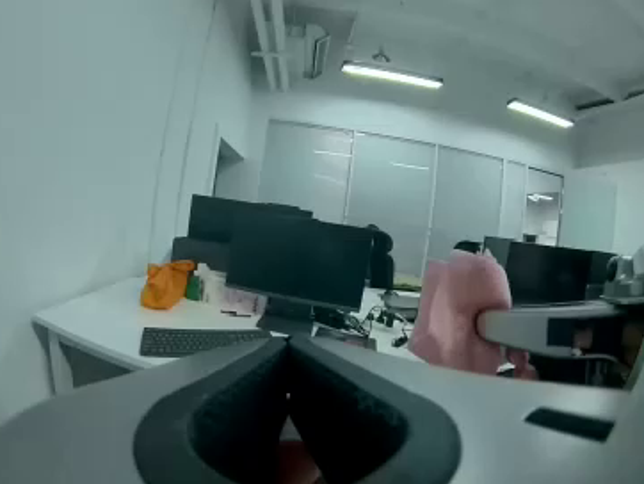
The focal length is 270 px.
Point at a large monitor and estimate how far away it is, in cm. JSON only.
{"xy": [312, 262], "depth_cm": 100.7}
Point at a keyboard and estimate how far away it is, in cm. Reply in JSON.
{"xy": [157, 342], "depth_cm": 70.2}
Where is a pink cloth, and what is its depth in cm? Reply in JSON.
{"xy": [466, 285], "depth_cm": 18.3}
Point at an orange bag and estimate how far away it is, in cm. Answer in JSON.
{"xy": [166, 287], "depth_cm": 97.6}
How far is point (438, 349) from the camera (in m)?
0.180
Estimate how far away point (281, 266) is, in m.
1.025
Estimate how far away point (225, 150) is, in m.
2.982
